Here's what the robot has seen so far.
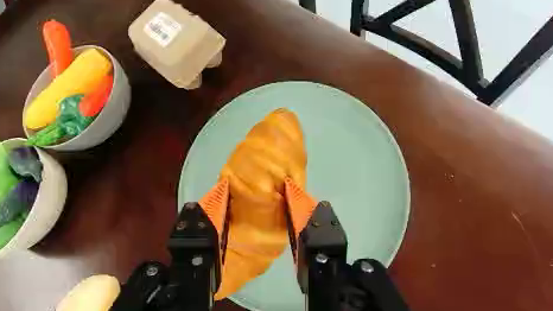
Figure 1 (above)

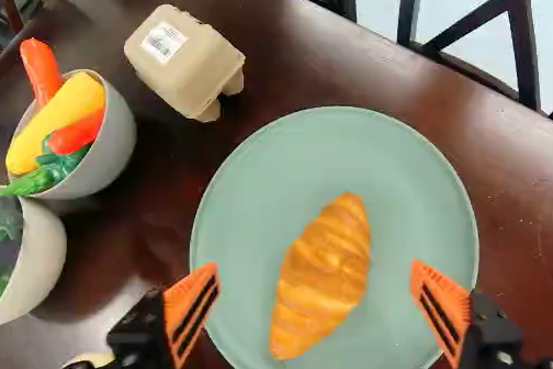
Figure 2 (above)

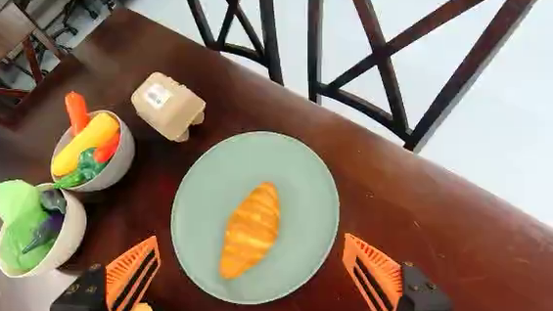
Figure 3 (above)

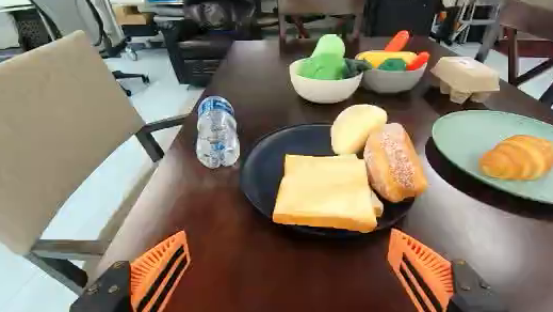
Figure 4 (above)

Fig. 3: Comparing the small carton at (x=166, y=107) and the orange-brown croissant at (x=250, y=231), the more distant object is the small carton.
